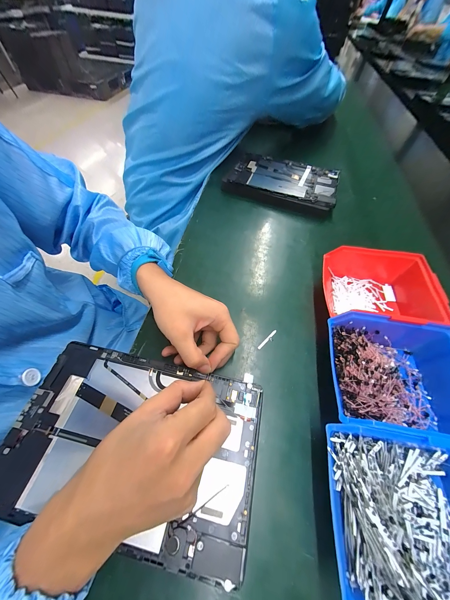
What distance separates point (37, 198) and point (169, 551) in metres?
0.383

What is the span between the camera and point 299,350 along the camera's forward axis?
0.283 metres

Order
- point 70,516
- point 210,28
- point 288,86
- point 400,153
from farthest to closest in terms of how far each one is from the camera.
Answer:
point 400,153 > point 288,86 > point 210,28 > point 70,516

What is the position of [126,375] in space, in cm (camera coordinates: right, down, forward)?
(-11.4, 8.7, 23.7)

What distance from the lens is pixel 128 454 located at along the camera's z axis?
0.455 ft

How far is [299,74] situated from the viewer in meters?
0.453

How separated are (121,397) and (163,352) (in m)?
0.062

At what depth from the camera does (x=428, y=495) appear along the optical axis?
0.199 m

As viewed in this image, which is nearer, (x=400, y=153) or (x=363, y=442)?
(x=363, y=442)

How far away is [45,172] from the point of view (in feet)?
0.850

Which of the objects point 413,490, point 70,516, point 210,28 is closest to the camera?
point 70,516

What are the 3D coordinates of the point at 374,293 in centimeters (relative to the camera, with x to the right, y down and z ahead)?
(24.4, -1.1, 33.3)

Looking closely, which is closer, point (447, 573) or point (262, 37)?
point (447, 573)

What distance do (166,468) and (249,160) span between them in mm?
606

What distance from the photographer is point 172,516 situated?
14.3 cm

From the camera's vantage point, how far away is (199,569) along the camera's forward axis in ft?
0.519

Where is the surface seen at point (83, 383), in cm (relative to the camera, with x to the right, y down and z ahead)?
(-15.9, 9.4, 22.9)

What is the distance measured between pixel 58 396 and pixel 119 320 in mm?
231

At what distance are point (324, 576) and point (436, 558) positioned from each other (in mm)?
102

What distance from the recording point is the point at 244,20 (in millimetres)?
361

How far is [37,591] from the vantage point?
12.3 centimetres

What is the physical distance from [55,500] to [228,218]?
448mm

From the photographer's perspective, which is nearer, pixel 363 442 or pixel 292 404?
pixel 363 442
